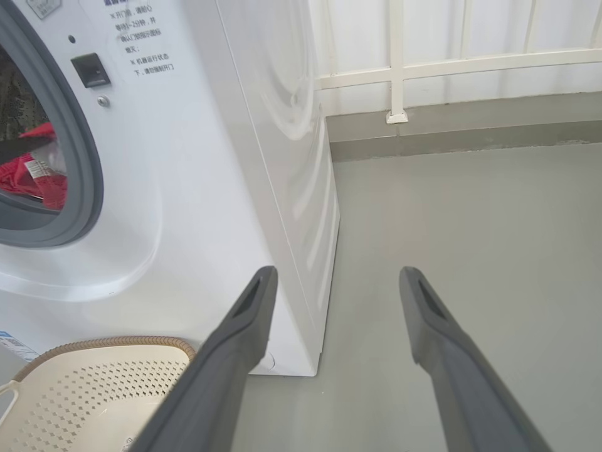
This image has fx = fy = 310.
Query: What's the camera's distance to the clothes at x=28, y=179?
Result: 40.4 cm.
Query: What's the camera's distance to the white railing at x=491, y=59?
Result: 78.0 cm.
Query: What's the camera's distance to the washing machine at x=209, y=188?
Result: 24.8 cm.
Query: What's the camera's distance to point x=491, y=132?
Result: 80.5 cm.
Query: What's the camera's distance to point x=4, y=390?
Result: 40.4 cm.
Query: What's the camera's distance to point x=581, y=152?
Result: 72.8 cm.
